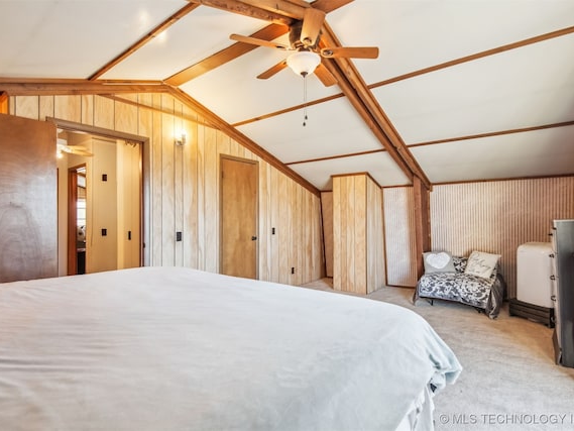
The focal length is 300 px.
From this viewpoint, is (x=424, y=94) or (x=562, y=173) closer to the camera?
(x=424, y=94)

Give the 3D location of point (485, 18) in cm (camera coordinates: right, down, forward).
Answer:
(151, -149, 217)

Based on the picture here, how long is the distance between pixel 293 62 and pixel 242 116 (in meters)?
2.07

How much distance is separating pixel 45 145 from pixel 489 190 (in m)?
5.59

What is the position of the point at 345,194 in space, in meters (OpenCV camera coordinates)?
(1.00, -0.36, 5.00)

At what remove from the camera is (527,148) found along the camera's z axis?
3.52m

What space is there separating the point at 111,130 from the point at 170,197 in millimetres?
939

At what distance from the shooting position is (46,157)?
8.78 ft

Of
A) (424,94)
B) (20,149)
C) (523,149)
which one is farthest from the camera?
(523,149)

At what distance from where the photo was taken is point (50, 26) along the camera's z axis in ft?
6.46

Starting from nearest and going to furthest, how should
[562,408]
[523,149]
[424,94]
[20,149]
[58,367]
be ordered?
[58,367] → [562,408] → [20,149] → [424,94] → [523,149]

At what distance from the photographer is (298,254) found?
554cm

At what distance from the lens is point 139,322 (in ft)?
3.93

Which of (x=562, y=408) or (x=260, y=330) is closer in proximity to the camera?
(x=260, y=330)

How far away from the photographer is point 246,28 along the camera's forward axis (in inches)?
102

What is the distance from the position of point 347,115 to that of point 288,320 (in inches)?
119

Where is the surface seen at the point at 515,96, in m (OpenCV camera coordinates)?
(2.24, -1.16, 2.79)

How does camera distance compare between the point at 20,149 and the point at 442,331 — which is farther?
the point at 442,331

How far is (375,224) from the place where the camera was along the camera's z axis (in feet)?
16.8

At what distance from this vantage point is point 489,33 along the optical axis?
2.28 meters

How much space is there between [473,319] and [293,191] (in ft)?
11.1

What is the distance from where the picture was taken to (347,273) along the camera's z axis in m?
4.97

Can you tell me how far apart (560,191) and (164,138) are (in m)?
5.38
